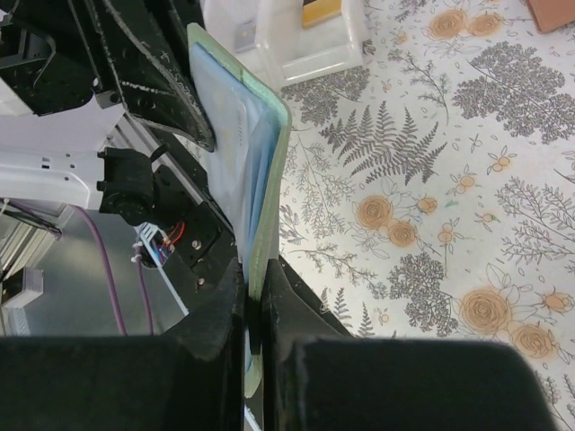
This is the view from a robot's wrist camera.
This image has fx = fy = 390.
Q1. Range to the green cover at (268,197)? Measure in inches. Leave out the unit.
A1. 4.7

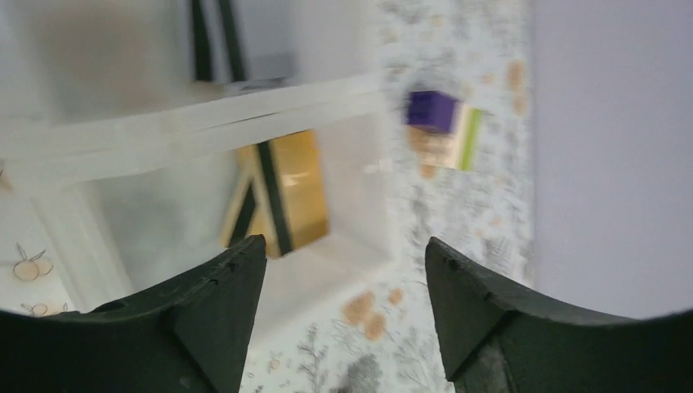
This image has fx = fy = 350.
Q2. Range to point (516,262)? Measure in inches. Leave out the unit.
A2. 22.0

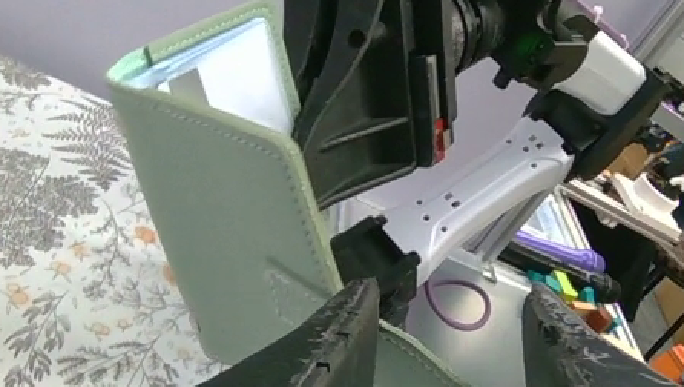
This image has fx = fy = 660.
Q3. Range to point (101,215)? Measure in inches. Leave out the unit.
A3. 26.0

